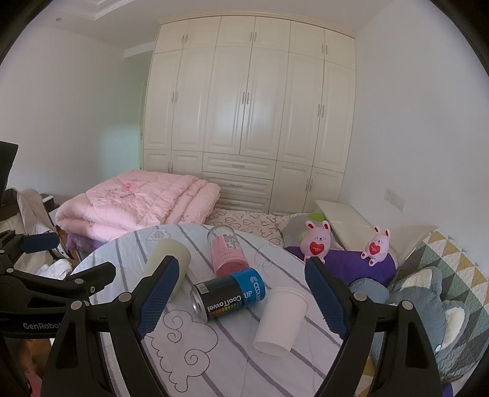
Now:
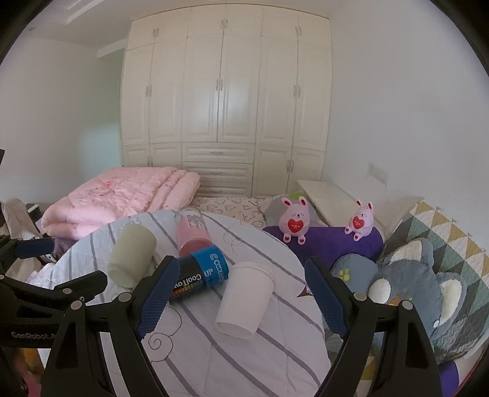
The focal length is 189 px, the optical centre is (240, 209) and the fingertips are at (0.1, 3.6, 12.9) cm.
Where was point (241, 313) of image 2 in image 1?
[280, 334]
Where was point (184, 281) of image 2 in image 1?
[225, 302]
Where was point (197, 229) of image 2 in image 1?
[234, 251]
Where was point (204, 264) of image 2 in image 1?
[244, 286]
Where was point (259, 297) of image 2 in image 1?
[294, 320]
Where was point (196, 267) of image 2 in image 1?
[236, 289]
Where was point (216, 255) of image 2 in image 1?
[256, 278]
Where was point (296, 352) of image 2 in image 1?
[321, 368]
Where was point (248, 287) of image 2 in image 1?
[286, 310]
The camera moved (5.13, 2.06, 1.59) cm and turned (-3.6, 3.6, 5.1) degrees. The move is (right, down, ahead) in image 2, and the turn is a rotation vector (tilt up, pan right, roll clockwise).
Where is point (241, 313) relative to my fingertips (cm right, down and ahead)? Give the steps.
Match in image 1: (280, 334)
Lens distortion: too large to triangulate
Estimated depth: about 20.0 cm
Right of the camera: about 0.1 cm
Down from the camera: about 12.4 cm
From the fingertips = (right, down, depth) - fingertips = (0.1, 12.4, 20.0) - (0.1, 3.6, 12.9) = (0.0, 8.8, 7.1) cm
Is that point where the fingertips would close? no
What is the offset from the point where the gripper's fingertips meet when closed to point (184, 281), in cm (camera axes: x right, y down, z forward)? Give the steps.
Match in image 1: (225, 302)
Lens distortion: too large to triangulate
Estimated depth: about 24.3 cm
Right of the camera: about -7.8 cm
Down from the camera: about 10.1 cm
From the fingertips = (right, down, depth) - fingertips = (-7.8, 10.1, 24.3) - (0.1, 3.6, 12.9) = (-7.9, 6.5, 11.4) cm
Is that point where the fingertips would close? no
